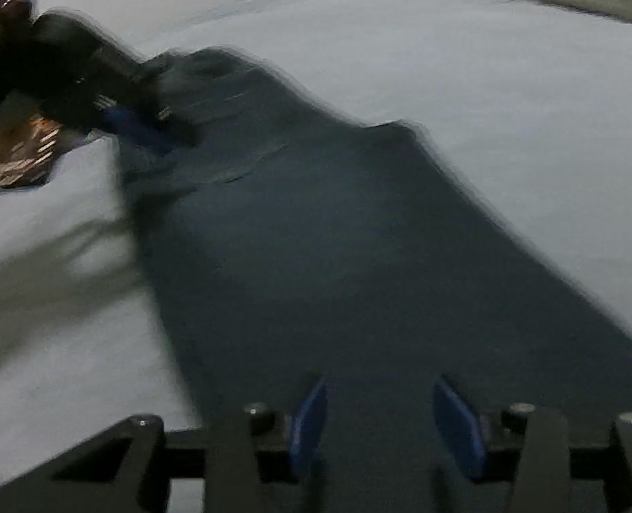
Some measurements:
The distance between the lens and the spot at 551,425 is 8.2 centimetres.
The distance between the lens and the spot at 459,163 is 37.8 centimetres.
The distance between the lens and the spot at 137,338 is 26.9 centimetres.
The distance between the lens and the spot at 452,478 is 15.9 centimetres.
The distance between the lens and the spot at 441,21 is 79.7 centimetres.
